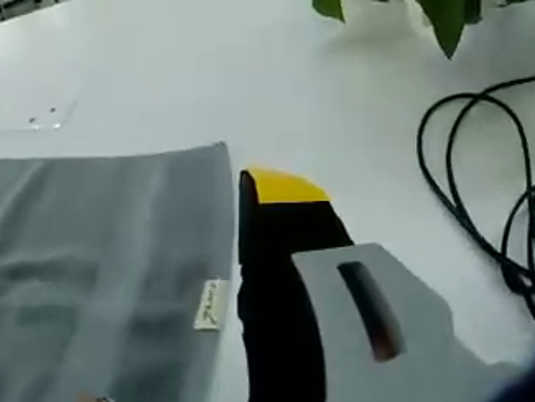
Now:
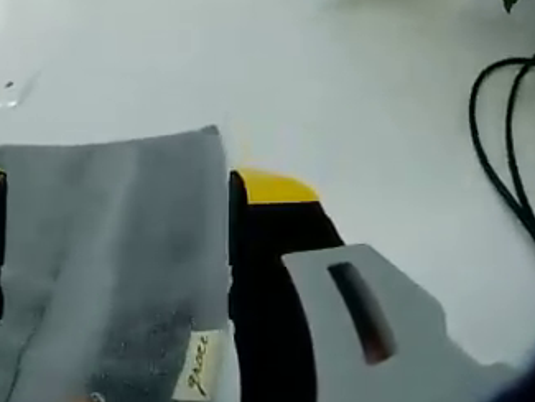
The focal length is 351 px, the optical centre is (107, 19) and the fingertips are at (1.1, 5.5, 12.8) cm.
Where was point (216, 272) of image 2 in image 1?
[224, 273]
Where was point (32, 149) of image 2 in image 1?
[76, 160]
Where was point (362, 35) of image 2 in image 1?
[343, 78]
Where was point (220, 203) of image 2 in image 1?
[228, 209]
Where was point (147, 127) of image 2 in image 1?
[168, 146]
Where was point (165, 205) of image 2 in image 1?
[182, 204]
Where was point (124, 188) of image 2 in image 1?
[150, 191]
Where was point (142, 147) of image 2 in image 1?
[164, 160]
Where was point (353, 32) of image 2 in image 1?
[336, 74]
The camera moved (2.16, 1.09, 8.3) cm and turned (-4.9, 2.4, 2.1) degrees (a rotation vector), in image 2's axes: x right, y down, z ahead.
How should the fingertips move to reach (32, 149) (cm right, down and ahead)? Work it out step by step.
Same point in image 1: (76, 160)
Lens distortion: too large to triangulate
Estimated depth ≈ 29.2 cm
Right of the camera ≈ -6.7 cm
Down from the camera ≈ 11.6 cm
From the fingertips = (right, down, depth) - fingertips = (-6.7, 11.6, 29.2) - (1.1, 5.5, 12.8) = (-7.8, 6.1, 16.4) cm
Is that point where the fingertips would close? no
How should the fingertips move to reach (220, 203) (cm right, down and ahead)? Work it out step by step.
Same point in image 1: (228, 209)
Lens distortion: too large to triangulate
Estimated depth ≈ 17.8 cm
Right of the camera ≈ 6.6 cm
Down from the camera ≈ 10.9 cm
From the fingertips = (right, down, depth) - fingertips = (6.6, 10.9, 17.8) - (1.1, 5.5, 12.8) = (5.5, 5.4, 5.0) cm
Is that point where the fingertips would close? no
